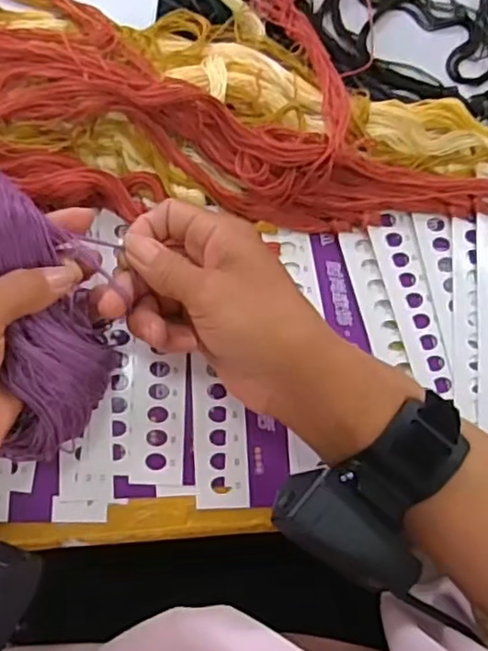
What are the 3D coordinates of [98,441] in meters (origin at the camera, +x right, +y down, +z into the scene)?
(-0.085, 0.068, 0.358)

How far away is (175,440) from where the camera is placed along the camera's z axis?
0.362 m

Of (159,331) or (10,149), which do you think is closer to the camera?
(159,331)

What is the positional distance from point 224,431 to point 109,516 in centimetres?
8.1

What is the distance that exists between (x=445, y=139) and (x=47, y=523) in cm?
33.7

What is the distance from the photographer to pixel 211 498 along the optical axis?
358mm

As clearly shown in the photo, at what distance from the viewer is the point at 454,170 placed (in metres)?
0.422

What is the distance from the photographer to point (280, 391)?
31.0 centimetres

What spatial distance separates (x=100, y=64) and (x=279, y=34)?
0.429ft

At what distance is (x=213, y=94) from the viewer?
0.395 m

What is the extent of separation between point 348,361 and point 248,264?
6.6 centimetres

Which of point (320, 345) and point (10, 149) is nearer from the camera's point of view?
point (320, 345)

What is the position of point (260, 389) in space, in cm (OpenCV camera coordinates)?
(0.7, 3.2, 31.4)

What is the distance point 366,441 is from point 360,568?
2.37 inches

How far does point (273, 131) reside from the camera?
397 mm

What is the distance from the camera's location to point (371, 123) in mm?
409

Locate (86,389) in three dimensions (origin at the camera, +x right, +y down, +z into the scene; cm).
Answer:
(-8.4, 3.4, 32.4)

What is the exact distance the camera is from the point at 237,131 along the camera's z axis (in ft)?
1.273

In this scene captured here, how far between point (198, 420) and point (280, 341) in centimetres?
9.6

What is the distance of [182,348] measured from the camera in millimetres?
336
